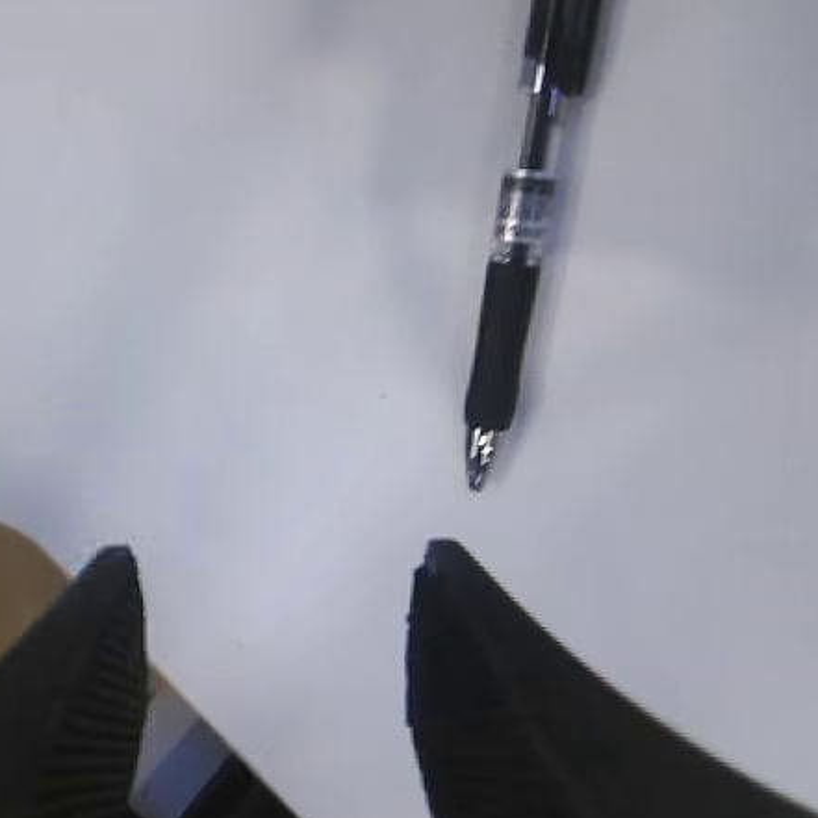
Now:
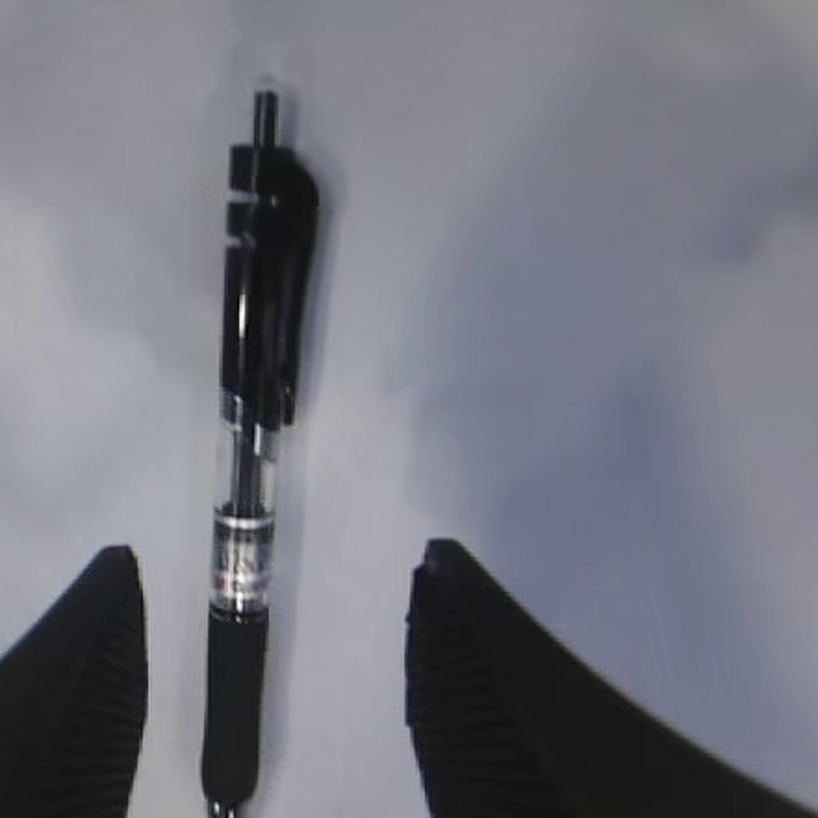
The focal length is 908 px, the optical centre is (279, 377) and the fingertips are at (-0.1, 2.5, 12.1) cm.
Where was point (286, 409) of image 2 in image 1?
[579, 81]
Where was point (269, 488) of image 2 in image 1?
[556, 148]
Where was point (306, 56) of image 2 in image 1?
out of view
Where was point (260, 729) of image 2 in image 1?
[520, 375]
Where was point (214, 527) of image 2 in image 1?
[503, 181]
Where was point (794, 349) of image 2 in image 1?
out of view
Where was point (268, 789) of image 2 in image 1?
[521, 435]
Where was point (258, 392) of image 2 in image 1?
[558, 59]
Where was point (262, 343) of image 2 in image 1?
[564, 16]
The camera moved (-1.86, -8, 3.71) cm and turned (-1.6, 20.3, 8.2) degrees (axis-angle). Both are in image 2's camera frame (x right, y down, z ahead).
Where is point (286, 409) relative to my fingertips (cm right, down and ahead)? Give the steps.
In image 1: (579, 81)
Lens distortion: small
With the camera's turn undone = (579, 81) rotated by (1.6, -20.3, -8.2) degrees = (204, 50)
Disparity in y = 50 - 409 = -359 px
Pixels from centre = 50 - 377 = -327 px
Depth = (focal length * move down - pixels from centre * move ahead) / disparity = (908 * (-8) - (-327) * 3.71) / (-359) = (-7264 - (-1213.17)) / (-359) = -6050.83 / (-359) = 16.9 cm
Right of the camera = (x - centre x) * depth / focal length = (286 - 279) * 16.9 / 908 = 0.1 cm
Down from the camera = (y - centre y) * depth / focal length = (409 - 377) * 16.9 / 908 = 0.6 cm
Offset = (right, down, depth) - fingertips = (0.1, 0.6, 16.9) - (-0.1, 2.5, 12.1) = (0.2, -1.9, 4.8) cm
Would the fingertips close on that exact spot? no
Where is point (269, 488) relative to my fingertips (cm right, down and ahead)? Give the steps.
In image 1: (556, 148)
Lens distortion: small
With the camera's turn undone = (556, 148) rotated by (1.6, -20.3, -8.2) degrees = (192, 116)
Disparity in y = 116 - 488 = -372 px
Pixels from centre = 116 - 377 = -261 px
Depth = (focal length * move down - pixels from centre * move ahead) / disparity = (908 * (-8) - (-261) * 3.71) / (-372) = (-7264 - (-968.31)) / (-372) = -6295.69 / (-372) = 16.9 cm
Right of the camera = (x - centre x) * depth / focal length = (269 - 279) * 16.9 / 908 = -0.2 cm
Down from the camera = (y - centre y) * depth / focal length = (488 - 377) * 16.9 / 908 = 2.1 cm
Offset = (right, down, depth) - fingertips = (-0.2, 2.1, 16.9) - (-0.1, 2.5, 12.1) = (-0.1, -0.4, 4.8) cm
Would the fingertips close on that exact spot? no
